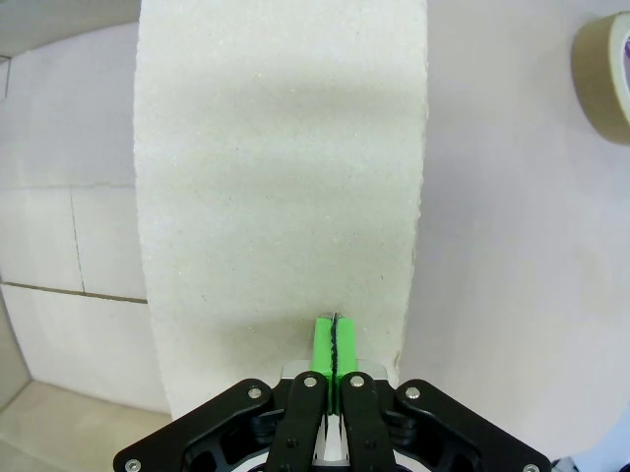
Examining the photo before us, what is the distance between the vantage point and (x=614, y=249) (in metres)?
0.25

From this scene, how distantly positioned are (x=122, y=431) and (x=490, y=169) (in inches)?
15.15

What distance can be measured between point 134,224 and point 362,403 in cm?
22.6

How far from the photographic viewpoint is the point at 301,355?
0.497ft

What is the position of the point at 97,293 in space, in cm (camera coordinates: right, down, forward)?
(-18.8, 4.1, 26.6)

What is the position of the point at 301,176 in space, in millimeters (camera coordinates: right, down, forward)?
(-5, -26, 131)

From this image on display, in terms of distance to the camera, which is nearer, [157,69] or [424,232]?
[157,69]

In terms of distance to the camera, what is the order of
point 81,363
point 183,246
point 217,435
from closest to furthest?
point 217,435
point 183,246
point 81,363

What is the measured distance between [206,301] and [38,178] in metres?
0.23

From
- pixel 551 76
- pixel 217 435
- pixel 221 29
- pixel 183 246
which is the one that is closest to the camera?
pixel 217 435

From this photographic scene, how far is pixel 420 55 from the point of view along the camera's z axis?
11.9cm

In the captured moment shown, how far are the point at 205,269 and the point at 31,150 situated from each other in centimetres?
23.9

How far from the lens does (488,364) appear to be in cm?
27.6

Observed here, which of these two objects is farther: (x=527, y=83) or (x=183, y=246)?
(x=527, y=83)

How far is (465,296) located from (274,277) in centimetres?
17.9

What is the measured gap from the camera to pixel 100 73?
0.705 ft

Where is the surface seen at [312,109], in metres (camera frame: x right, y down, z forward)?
(-0.001, -0.050, 0.126)

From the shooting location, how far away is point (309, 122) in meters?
0.13

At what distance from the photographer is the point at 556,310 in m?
0.26

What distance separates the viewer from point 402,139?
0.13 meters

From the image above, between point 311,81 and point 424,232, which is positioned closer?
point 311,81

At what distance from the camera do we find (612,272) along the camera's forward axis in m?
0.25

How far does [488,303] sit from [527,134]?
0.14 m
